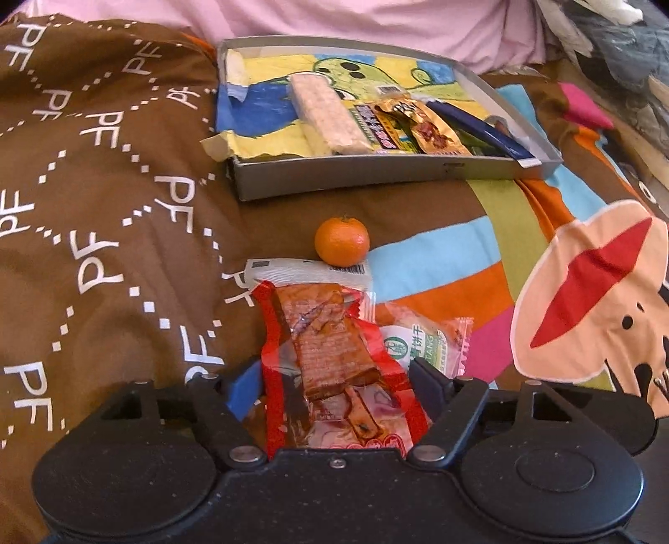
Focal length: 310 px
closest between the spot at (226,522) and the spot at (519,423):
the spot at (226,522)
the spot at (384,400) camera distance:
13.8 centimeters
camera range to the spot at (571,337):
21.8 centimeters
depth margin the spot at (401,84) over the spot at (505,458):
27.8 centimeters
